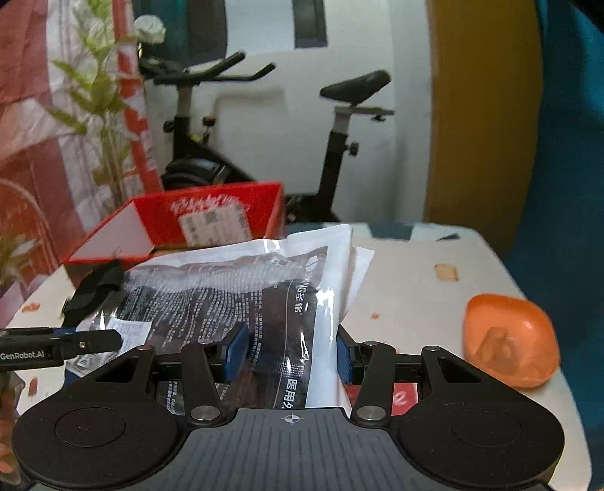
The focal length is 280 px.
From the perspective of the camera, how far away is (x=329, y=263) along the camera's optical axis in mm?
160

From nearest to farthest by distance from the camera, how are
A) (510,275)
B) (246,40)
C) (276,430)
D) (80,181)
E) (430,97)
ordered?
(276,430)
(510,275)
(430,97)
(80,181)
(246,40)

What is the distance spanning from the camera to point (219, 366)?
0.311 ft

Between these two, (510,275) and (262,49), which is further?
(262,49)

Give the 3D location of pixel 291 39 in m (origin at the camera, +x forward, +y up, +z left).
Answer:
(0.989, 1.024, -0.006)

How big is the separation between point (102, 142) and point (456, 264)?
0.923 m

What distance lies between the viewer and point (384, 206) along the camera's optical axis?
1255mm

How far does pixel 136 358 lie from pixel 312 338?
84mm

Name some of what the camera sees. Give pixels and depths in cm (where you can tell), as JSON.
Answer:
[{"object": "exercise bike", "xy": [340, 113], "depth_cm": 81.6}, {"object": "box", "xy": [211, 215], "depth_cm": 49.1}, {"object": "orange bowl", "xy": [510, 340], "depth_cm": 23.4}, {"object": "large clear plastic bag", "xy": [242, 287]}, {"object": "white patterned table", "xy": [415, 283], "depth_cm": 40.3}]

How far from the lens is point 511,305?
296 mm

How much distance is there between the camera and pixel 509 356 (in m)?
0.227

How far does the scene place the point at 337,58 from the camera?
36.25 inches

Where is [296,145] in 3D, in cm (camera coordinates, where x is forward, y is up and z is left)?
(115.5, 51.2, -2.5)

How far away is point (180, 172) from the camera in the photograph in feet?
3.274

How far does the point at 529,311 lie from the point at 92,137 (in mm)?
1023

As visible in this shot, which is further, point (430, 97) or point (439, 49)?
point (430, 97)

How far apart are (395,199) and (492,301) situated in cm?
92.2

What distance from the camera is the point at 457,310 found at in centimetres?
34.2
